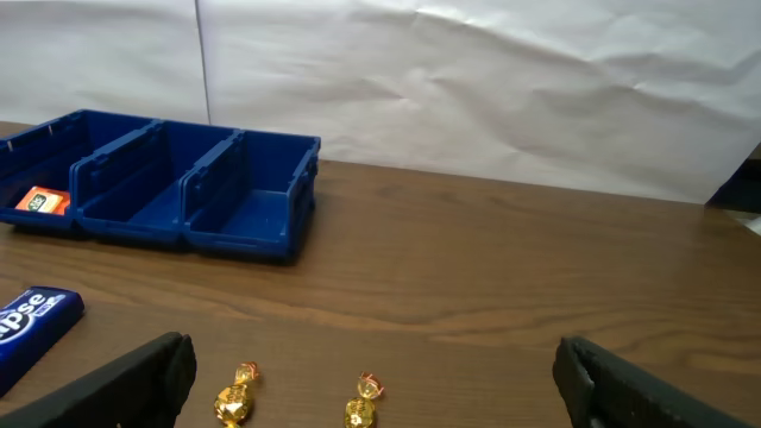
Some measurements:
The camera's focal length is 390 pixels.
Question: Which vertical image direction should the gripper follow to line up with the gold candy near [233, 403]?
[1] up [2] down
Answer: 2

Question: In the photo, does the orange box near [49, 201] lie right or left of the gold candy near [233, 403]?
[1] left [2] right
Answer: 1

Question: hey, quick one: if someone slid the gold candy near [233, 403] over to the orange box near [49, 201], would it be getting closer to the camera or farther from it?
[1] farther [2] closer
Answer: 1

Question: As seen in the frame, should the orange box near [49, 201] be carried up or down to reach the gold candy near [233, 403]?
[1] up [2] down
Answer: 2

